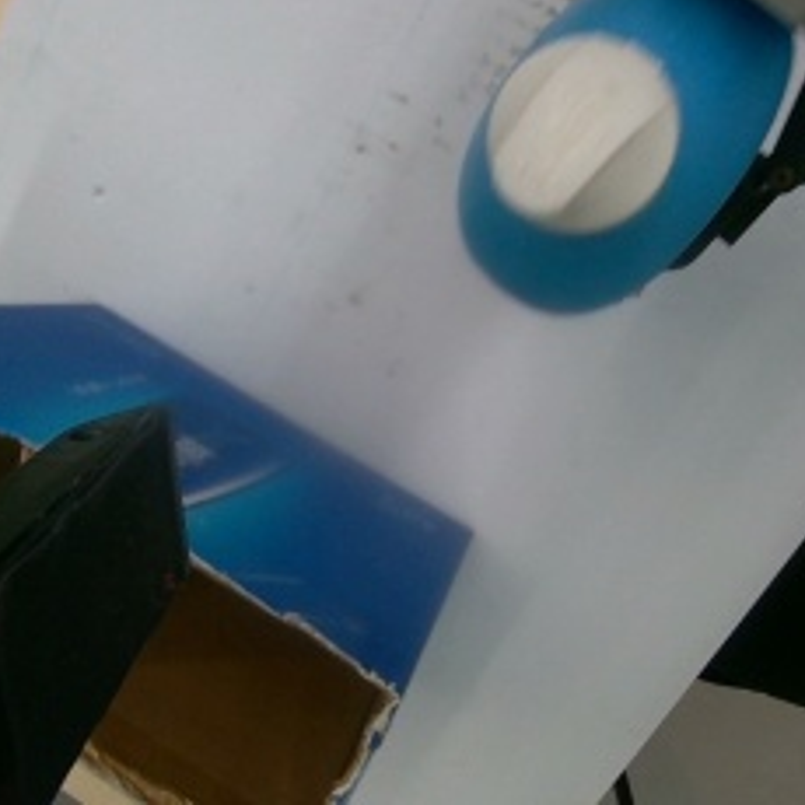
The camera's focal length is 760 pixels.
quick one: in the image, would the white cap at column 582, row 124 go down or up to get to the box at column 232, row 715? down
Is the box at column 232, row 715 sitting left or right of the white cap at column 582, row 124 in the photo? left
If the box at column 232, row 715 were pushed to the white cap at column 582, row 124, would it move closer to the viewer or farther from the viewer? closer
